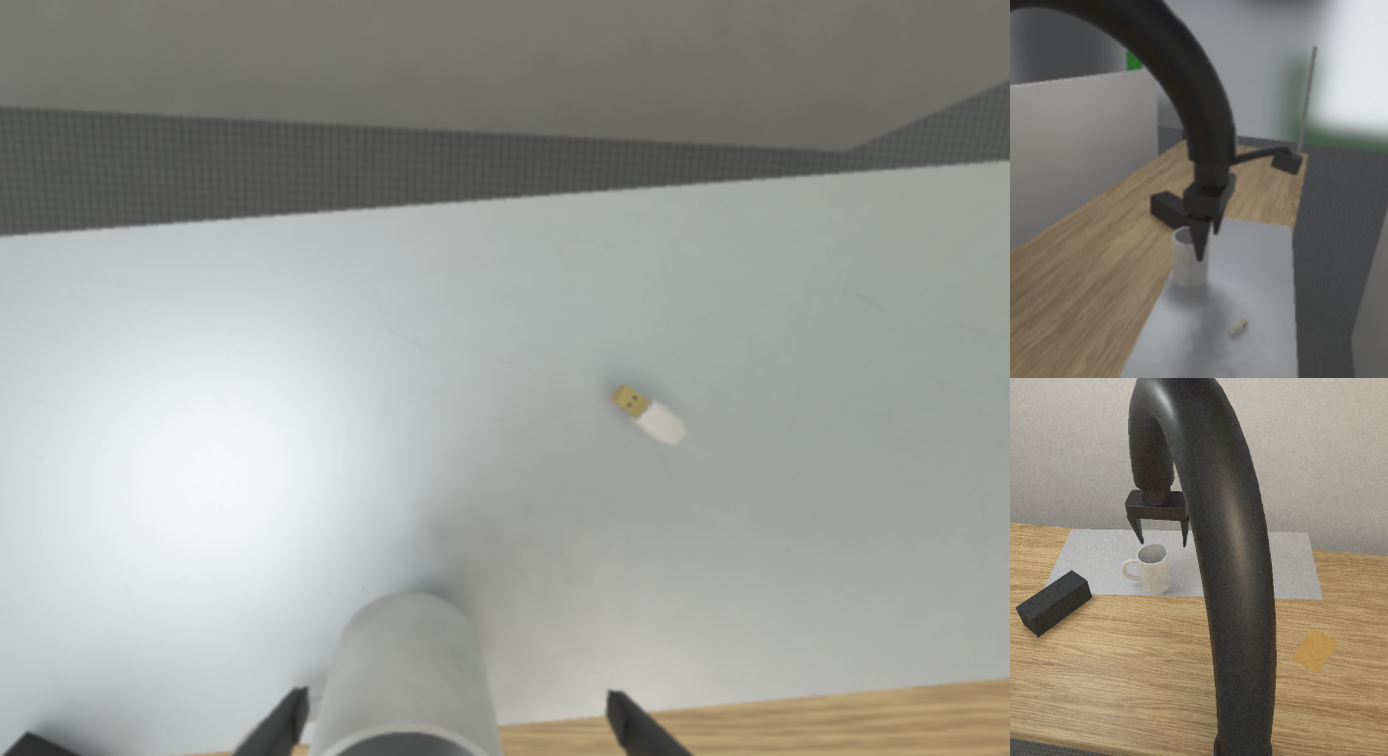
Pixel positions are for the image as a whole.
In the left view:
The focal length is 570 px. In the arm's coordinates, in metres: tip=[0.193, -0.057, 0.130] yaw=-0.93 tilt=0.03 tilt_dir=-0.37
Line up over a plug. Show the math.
Plug: pixel (651, 414)
Going straight down, the gripper lands at: (444, 582)
Error right in the image ~ 0.079 m
Error up in the image ~ 0.078 m
Image right, in the arm's axes = (cos(yaw), sin(yaw)) = (cos(-0.93), sin(-0.93)) = (0.598, -0.802)
Image up, in the arm's axes = (-sin(yaw), cos(yaw)) = (0.802, 0.598)
Move = error right * image right + error up * image up = 0.079 * (0.598, -0.802) + 0.078 * (0.802, 0.598) = (0.110, -0.017) m
New position = tip + move = (0.193, -0.057) + (0.110, -0.017) = (0.303, -0.074) m
Distance to move = sqrt(0.110**2 + (-0.017)**2) = 0.111 m
Already lined up (within 0.02 m)? 0.111 >= 0.02, so no
